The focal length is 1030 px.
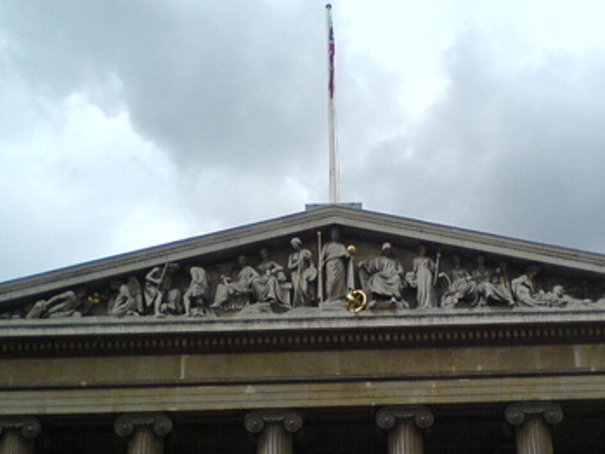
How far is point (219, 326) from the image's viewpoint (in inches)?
1012

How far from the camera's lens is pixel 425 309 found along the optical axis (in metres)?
25.7

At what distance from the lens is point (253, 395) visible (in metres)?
25.6

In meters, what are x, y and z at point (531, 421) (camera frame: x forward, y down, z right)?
(24.92, 4.80, 5.63)

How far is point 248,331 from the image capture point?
2565 centimetres

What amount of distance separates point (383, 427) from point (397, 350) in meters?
1.99

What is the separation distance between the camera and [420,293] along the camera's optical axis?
25952mm

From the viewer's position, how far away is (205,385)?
84.4ft

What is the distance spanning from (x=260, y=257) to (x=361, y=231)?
2.71 meters

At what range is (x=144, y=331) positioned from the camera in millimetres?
25808

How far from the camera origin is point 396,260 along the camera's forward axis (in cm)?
2667

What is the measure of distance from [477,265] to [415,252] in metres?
1.67

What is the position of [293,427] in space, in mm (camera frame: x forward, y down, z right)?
(25160, 4914, -215)

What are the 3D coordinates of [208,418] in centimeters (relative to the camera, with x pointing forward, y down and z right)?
(2599, 483, -236)

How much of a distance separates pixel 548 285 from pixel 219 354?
863 centimetres

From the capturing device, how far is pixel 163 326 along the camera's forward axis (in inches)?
1016

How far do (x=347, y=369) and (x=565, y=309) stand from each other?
18.6 ft

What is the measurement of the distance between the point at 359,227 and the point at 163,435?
7231 millimetres
